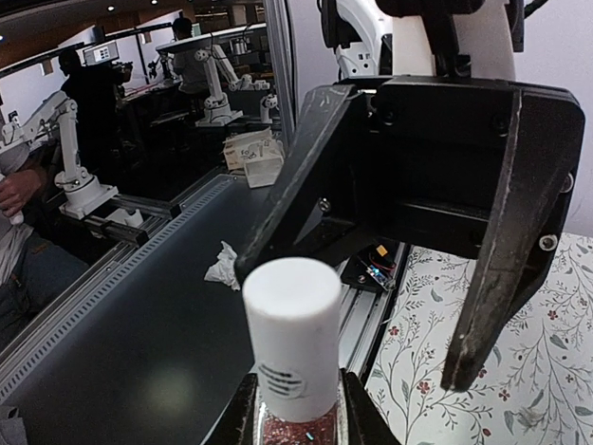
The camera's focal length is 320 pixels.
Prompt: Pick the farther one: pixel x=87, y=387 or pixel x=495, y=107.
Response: Pixel x=87, y=387

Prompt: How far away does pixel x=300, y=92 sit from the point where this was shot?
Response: About 672 mm

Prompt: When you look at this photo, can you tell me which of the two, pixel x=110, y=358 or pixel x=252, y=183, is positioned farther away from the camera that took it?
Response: Pixel x=252, y=183

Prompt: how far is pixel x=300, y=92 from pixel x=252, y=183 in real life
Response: About 249 mm

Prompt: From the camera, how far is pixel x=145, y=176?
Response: About 2859 mm

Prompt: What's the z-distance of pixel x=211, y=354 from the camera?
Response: About 404 mm

